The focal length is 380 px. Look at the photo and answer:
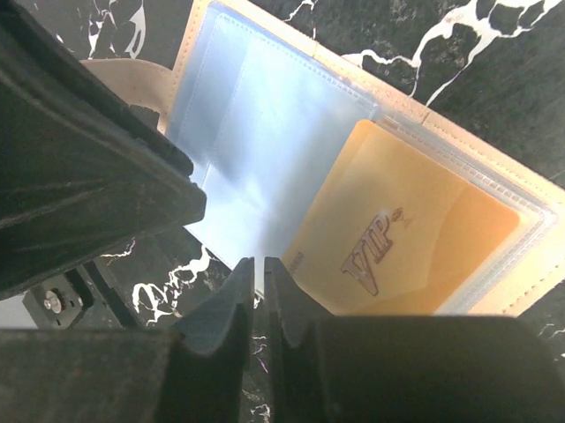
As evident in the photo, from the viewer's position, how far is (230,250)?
0.179 metres

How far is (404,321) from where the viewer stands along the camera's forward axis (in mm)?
37

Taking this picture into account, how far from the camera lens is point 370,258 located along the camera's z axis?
0.142 metres

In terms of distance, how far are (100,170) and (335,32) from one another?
0.290ft

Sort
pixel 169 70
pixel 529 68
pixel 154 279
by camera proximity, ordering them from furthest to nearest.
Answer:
pixel 154 279, pixel 169 70, pixel 529 68

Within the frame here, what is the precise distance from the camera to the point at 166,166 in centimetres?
12.1

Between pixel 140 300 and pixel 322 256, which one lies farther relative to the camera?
pixel 140 300

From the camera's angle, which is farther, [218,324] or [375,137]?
[375,137]

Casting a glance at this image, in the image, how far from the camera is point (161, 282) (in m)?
0.222

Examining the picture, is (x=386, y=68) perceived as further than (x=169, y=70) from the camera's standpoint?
No

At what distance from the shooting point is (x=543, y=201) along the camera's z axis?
113 mm

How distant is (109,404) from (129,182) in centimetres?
9.4

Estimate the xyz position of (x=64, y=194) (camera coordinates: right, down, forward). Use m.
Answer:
(-0.060, -0.005, 0.103)

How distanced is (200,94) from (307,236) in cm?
7.7

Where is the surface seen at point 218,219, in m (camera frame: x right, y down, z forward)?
(-0.030, 0.004, 0.178)

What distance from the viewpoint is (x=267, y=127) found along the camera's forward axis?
0.495 ft

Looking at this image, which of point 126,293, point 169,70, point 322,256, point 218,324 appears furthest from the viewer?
point 126,293

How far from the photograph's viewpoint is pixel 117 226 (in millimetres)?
123

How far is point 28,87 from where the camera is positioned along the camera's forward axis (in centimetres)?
7.9

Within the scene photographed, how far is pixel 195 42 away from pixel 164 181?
73 mm

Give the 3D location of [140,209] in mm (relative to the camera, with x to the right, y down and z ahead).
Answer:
(-47, -1, 124)

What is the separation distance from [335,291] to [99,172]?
9.6 cm

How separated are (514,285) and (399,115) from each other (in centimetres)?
6.4
